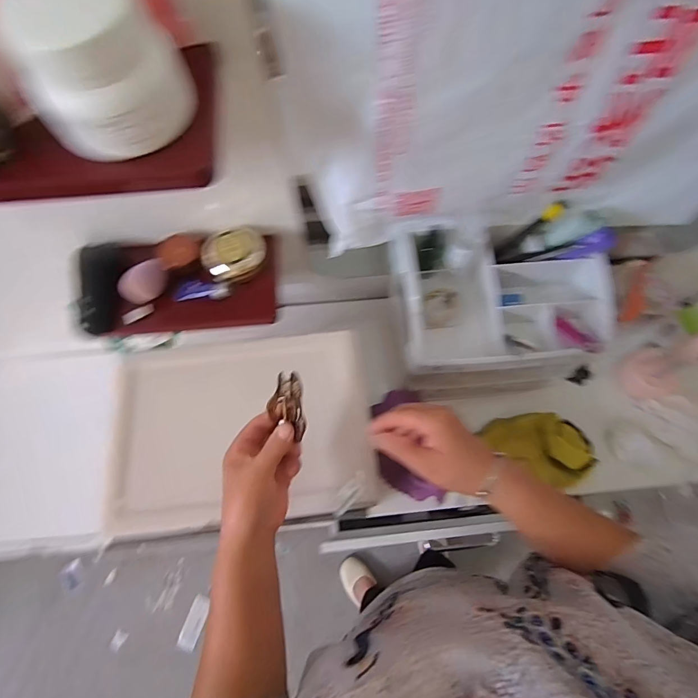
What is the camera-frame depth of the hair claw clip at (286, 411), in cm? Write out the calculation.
Opposite edges: (291, 372), (299, 443)
Real size across the view ≈ 7.2 cm
Apparent size = √((299 - 291)² + (443 - 372)²) = 71 px
Focal length ≈ 390 px
Distance from the camera = focal length × real size / apparent size = 390 × 7.2 / 71 = 39.5 cm
